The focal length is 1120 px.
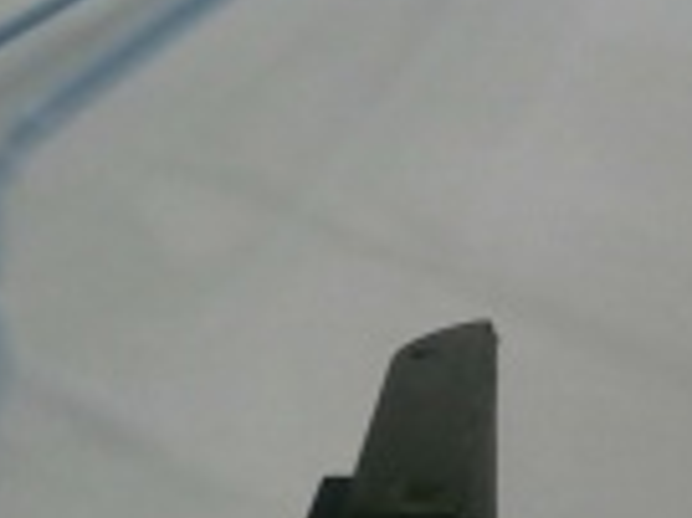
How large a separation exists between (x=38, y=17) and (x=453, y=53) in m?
0.11

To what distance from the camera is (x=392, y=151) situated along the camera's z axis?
240mm

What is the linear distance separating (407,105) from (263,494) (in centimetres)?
8.8

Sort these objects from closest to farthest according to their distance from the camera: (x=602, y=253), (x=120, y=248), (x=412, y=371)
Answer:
(x=412, y=371), (x=602, y=253), (x=120, y=248)

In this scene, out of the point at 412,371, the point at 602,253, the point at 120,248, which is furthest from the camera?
the point at 120,248

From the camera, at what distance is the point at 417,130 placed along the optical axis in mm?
240

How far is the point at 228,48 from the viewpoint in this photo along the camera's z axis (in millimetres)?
271

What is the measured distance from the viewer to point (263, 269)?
23.7 centimetres

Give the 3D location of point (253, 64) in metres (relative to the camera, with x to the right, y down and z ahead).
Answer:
(-0.019, -0.044, 0.265)

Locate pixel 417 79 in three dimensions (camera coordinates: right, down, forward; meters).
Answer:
(0.016, -0.038, 0.246)

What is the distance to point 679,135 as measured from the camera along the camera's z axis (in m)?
0.22

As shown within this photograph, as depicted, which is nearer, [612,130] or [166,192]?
[612,130]

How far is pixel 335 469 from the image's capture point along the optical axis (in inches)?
8.22

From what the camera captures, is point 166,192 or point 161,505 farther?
point 166,192

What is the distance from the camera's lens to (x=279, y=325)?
22.9 cm

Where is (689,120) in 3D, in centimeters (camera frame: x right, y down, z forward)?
(6.8, -2.8, 21.7)

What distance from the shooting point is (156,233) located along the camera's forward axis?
0.25 meters

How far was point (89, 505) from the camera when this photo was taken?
225 millimetres

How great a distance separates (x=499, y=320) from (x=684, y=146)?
0.05 meters

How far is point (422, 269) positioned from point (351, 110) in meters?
0.04

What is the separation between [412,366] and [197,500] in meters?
0.13

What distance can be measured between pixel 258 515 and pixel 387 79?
9.8 cm
